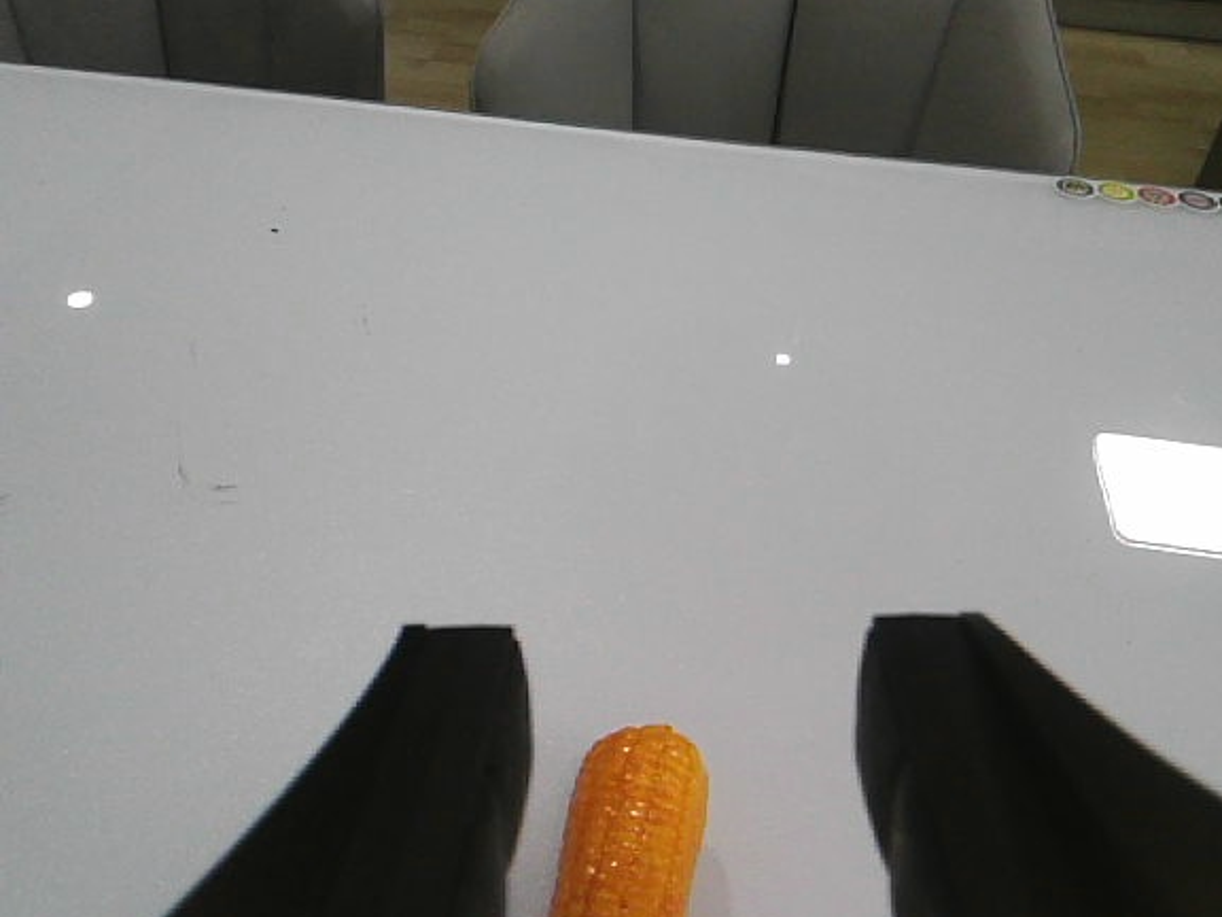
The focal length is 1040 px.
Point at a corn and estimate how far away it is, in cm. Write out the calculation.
Position in the image: (631, 831)
Opposite edges: (565, 827), (700, 853)
Size in pixels = √((700 − 565)² + (853 − 827)²) = 137 px
Real size ≈ 4.3 cm
Distance = focal length × real size ÷ size in pixels = 1040 × 4.3 ÷ 137 = 32.6 cm
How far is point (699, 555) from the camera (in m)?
0.46
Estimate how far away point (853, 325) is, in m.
0.60
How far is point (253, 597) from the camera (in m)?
0.43
